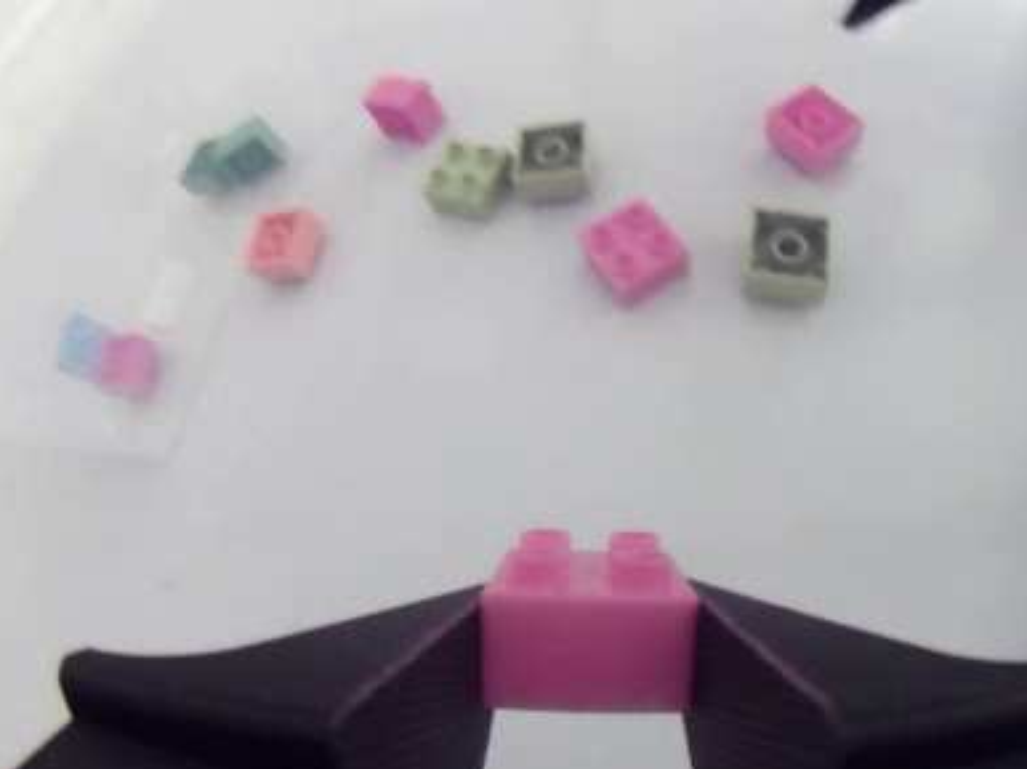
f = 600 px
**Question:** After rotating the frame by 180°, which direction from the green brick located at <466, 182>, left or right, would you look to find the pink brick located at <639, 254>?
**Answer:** Left.

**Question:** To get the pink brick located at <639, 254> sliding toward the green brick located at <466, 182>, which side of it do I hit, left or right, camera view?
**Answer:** Right.

